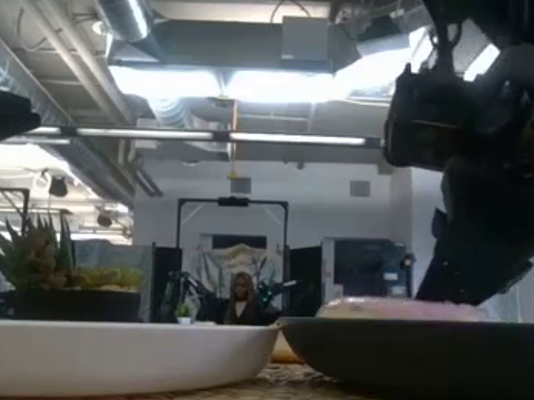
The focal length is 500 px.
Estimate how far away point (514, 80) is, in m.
0.185
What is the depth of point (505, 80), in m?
0.188
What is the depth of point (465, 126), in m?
0.263
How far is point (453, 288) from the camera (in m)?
0.237
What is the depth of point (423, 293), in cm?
24.2
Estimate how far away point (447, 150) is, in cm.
28.6
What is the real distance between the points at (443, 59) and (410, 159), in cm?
6.4
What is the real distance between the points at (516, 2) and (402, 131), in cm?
8.2
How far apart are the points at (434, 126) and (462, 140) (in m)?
0.018
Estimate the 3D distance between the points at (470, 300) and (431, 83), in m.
0.112
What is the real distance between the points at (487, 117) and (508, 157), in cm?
3.7
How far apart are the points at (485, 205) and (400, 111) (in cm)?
6.9
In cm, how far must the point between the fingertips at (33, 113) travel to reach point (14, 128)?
2.5
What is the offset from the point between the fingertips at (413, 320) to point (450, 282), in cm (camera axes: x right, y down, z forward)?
1.4, -1.9, -1.3
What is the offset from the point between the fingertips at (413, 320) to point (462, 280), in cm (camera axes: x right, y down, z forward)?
1.9, -2.0, -1.4
